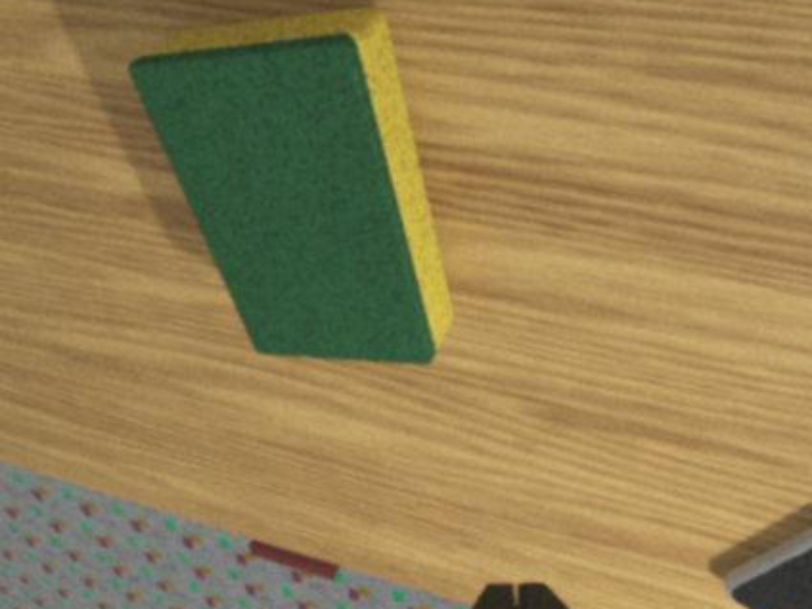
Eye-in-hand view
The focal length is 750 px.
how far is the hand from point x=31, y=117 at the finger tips Roughly 24.6 centimetres.
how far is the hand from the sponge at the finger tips Roughly 13.9 centimetres.
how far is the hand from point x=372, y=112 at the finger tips Roughly 13.1 centimetres.
